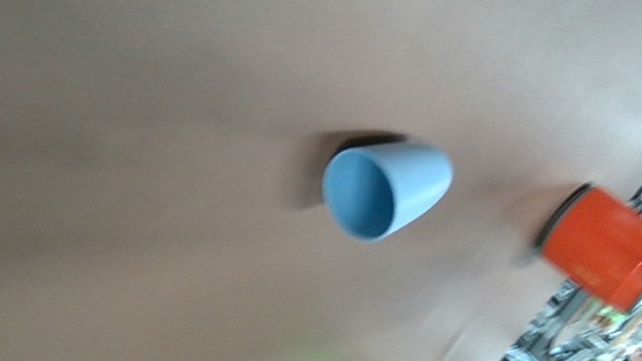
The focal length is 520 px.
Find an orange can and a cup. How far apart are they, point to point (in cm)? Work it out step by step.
Orange can: pixel (613, 251), depth ≈ 95.5 cm
Cup: pixel (359, 187), depth ≈ 45.8 cm
Offset in the image plane ≈ 49.3 cm
Depth offset = 95.5 − 45.8 = 49.7 cm
Straight-line distance = √(offset in the image plane² + depth offset²) = √(49.3² + 49.7²) = 70.0 cm
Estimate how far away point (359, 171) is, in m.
0.456
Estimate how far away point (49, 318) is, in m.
0.349
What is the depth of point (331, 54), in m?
0.372
